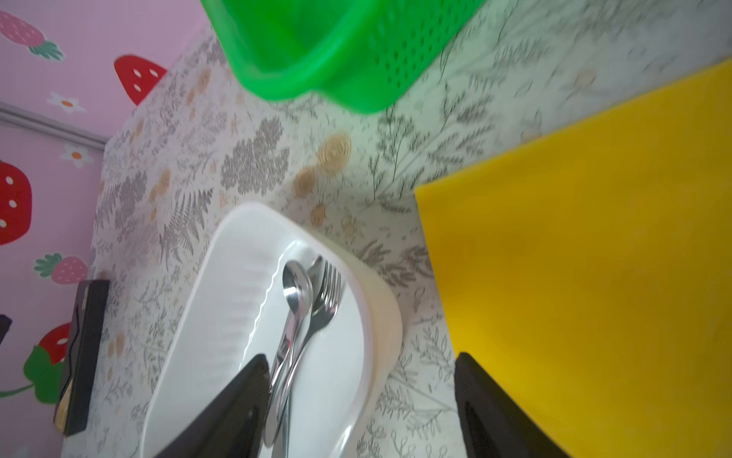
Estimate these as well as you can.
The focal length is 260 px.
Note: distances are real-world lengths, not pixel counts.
How far is it from the point at (294, 440) over to the point at (361, 249)?
=> 160 millimeters
Is the point at (258, 122) farther from the camera than the point at (501, 39), or is it the other way around?
=> the point at (258, 122)
Tell me the distance between the camera and the point at (325, 349).
=> 210 millimeters
which one is more distant the point at (196, 81) or the point at (294, 440)
=> the point at (196, 81)
Distance of the point at (361, 249) from the lens?
=> 206 millimeters
